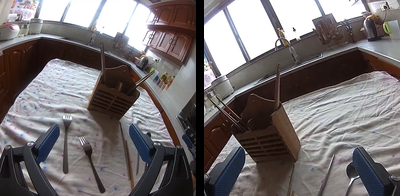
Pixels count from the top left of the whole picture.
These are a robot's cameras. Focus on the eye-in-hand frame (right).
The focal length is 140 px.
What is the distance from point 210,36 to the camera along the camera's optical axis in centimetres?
202.4

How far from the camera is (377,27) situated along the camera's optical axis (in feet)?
4.144

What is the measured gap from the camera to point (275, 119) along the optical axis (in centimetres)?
31.2

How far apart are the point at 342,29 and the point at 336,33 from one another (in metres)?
0.094

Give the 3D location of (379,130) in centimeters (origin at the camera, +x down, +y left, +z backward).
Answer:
(7.7, -19.2, -31.2)

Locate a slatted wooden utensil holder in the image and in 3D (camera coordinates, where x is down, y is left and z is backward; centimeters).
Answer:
(269,142), at (10.8, 8.0, -33.3)

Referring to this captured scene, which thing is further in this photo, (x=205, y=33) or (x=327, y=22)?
(x=205, y=33)

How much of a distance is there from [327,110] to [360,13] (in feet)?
6.017

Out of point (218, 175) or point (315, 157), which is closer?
point (218, 175)

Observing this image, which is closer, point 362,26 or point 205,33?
point 362,26

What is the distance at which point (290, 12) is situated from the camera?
1.799m

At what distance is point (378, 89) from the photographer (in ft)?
1.583

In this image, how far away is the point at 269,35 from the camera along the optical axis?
1972 mm

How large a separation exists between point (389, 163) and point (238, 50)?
7.904 ft

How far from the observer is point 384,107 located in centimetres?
38.0

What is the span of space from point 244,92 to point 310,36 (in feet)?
3.500

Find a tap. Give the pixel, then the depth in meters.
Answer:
(292, 52), 1.701 meters

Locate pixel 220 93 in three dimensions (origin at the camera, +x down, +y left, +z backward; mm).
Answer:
(-69, 1107, -1725)

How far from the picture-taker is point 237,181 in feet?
1.098

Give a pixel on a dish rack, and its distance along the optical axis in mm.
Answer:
[327, 34], 1520 mm
